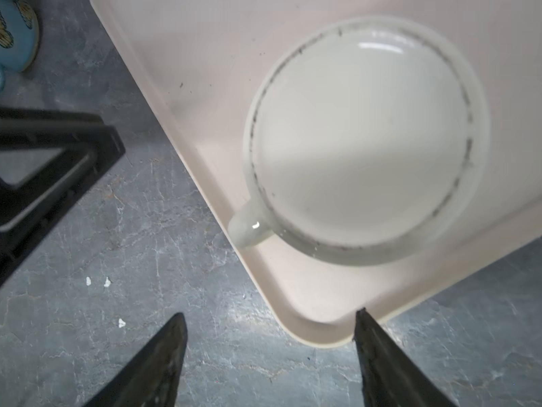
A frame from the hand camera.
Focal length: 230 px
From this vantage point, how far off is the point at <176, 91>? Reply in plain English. The depth of the point at <176, 91> is 199 mm.
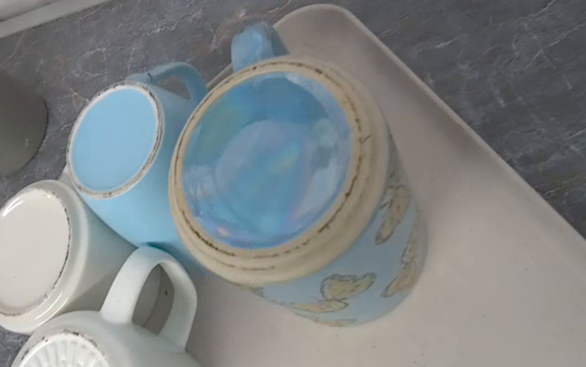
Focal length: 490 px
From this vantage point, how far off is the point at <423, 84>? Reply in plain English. The depth of the point at <423, 84> is 294 mm.
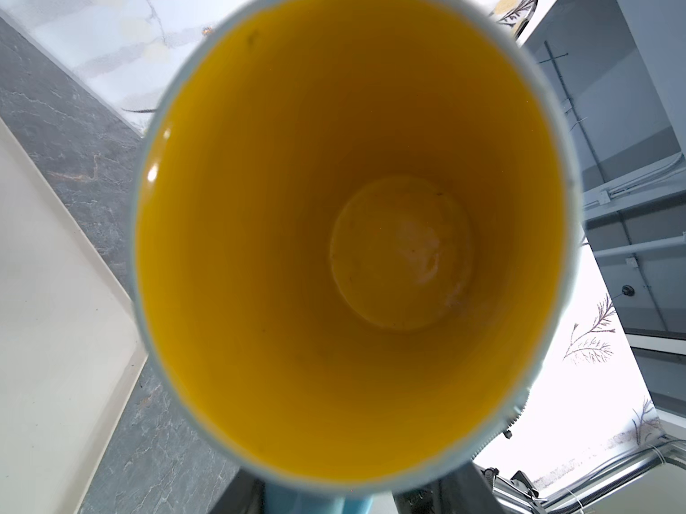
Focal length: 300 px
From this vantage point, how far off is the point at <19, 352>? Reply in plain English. The depth of the point at <19, 352> is 256 mm.
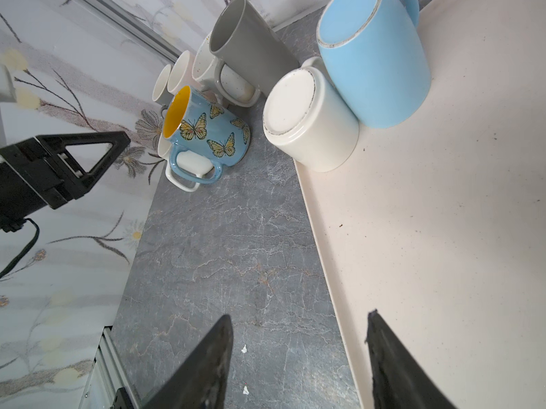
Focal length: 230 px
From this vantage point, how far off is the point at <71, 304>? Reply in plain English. The depth of the point at <71, 304> is 626 mm.
